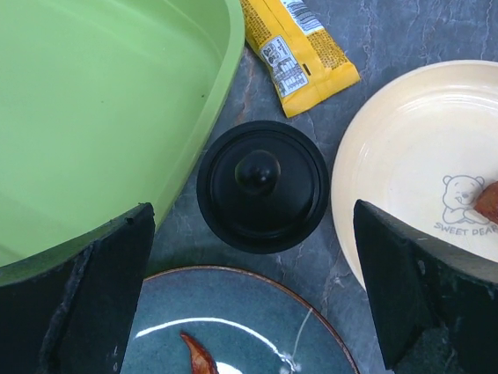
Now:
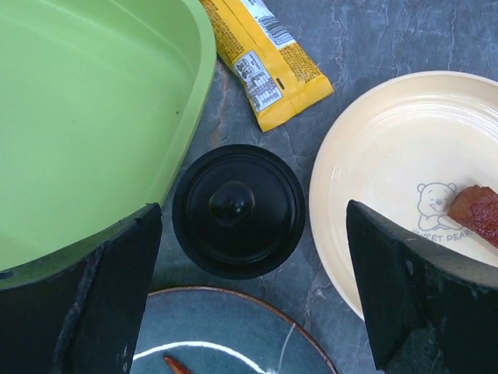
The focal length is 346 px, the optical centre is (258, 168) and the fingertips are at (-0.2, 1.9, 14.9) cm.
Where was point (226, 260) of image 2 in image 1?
[247, 233]
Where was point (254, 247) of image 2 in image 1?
[276, 222]
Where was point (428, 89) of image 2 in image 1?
[458, 79]
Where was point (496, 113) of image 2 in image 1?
out of view
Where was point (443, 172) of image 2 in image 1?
[470, 165]
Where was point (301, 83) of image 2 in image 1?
[327, 69]
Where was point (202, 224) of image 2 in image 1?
[226, 198]
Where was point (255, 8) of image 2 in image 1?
out of view
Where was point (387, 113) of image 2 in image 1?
[415, 102]
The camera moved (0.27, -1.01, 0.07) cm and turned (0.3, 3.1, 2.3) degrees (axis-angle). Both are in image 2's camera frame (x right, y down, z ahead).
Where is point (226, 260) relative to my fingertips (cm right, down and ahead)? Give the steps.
Same point in image 1: (247, 233)
Lens distortion: small
With the camera's turn undone = (247, 233) rotated by (-0.3, -3.1, -2.3) degrees = (231, 236)
Disparity in y = 236 - 260 = -24 px
Pixels from centre = 236 - 168 = 68 px
Depth = (focal length * move down - pixels from centre * move ahead) / disparity = (346 * (-1.01) - 68 * 0.07) / (-24) = (-349.46 - 4.76) / (-24) = -354.22 / (-24) = 14.8 cm
Right of the camera = (x - centre x) * depth / focal length = (226 - 258) * 14.8 / 346 = -1.4 cm
Down from the camera = (y - centre y) * depth / focal length = (260 - 168) * 14.8 / 346 = 3.9 cm
From the fingertips = (right, down, depth) - fingertips = (-1.4, 3.9, 14.8) - (-0.2, 1.9, 14.9) = (-1.2, 2.0, -0.1) cm
If I closed now, would that point be between the fingertips? maybe
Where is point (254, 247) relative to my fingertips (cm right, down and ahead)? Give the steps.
Same point in image 1: (276, 222)
Lens distortion: small
With the camera's turn undone = (276, 222) rotated by (-0.3, -3.1, -2.3) degrees = (259, 223)
Disparity in y = 223 - 247 = -24 px
Pixels from centre = 223 - 168 = 55 px
Depth = (focal length * move down - pixels from centre * move ahead) / disparity = (346 * (-1.01) - 55 * 0.07) / (-24) = (-349.46 - 3.85) / (-24) = -353.31 / (-24) = 14.7 cm
Right of the camera = (x - centre x) * depth / focal length = (254 - 258) * 14.7 / 346 = -0.2 cm
Down from the camera = (y - centre y) * depth / focal length = (247 - 168) * 14.7 / 346 = 3.4 cm
From the fingertips = (right, down, depth) - fingertips = (-0.2, 3.4, 14.7) - (-0.2, 1.9, 14.9) = (0.0, 1.5, -0.2) cm
If I closed now, would that point be between the fingertips? yes
